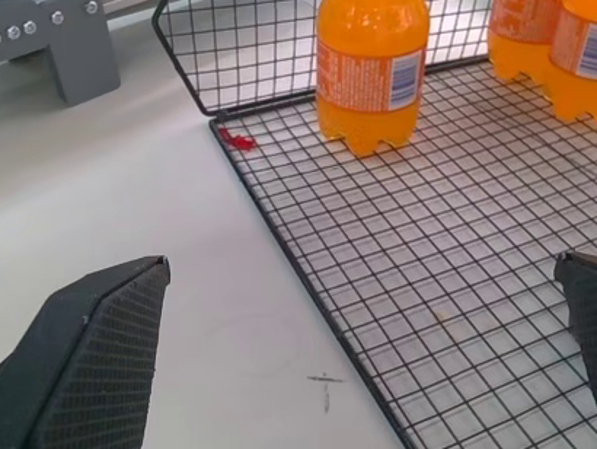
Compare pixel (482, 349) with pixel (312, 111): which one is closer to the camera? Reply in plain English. The nearer to the camera, of pixel (482, 349) and pixel (312, 111), is pixel (482, 349).
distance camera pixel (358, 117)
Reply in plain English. From the lens, pixel (358, 117) is about 32.1 cm away.
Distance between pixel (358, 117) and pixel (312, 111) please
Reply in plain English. The Euclidean distance from pixel (358, 117) to pixel (312, 111) measures 6.9 cm.
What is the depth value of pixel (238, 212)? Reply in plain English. The distance between the camera and pixel (238, 212) comes out to 30.5 cm.
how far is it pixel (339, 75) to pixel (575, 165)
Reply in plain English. The vector from pixel (339, 75) to pixel (575, 165) has a length of 14.9 cm.
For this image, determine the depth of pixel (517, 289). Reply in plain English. Measured from the camera, pixel (517, 289) is 26.3 cm away.
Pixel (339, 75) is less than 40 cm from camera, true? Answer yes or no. yes
